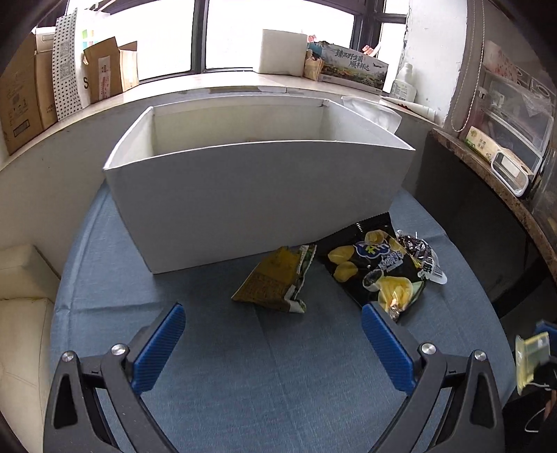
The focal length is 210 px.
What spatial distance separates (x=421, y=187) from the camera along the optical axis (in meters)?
0.648

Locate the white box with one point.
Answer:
[257, 195]

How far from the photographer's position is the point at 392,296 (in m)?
0.174

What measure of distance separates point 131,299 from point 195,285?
0.070m

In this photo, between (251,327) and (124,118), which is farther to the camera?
(124,118)

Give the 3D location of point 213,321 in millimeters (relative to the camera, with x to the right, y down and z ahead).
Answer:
(-52, 68, 169)

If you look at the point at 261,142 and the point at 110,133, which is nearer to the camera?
the point at 261,142

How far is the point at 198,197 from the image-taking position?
0.479 ft

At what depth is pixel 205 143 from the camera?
0.300 meters

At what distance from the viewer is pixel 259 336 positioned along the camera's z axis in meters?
0.164

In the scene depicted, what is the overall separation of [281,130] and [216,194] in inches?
9.33

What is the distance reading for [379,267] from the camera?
0.590 ft

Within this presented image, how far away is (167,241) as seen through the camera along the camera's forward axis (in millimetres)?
166

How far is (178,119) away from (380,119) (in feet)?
1.136

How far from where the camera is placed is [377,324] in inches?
3.53

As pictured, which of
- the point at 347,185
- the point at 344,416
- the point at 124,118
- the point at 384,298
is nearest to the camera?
the point at 344,416

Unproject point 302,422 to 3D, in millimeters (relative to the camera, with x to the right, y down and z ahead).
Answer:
(21, 136, 117)

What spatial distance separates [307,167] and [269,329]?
0.135 meters
